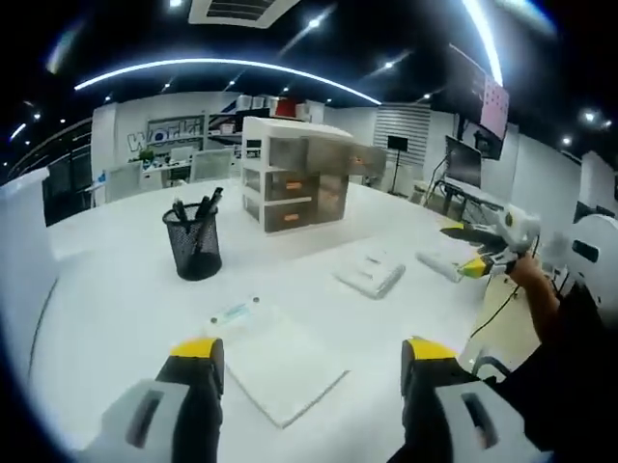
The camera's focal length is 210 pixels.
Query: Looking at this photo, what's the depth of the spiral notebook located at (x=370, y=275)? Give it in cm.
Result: Close to 31.0 cm.
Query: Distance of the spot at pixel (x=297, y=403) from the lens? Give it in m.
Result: It's 0.128 m away.
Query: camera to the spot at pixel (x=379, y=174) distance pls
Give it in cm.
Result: 38.5 cm from the camera.
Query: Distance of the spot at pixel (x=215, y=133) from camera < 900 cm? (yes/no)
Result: yes
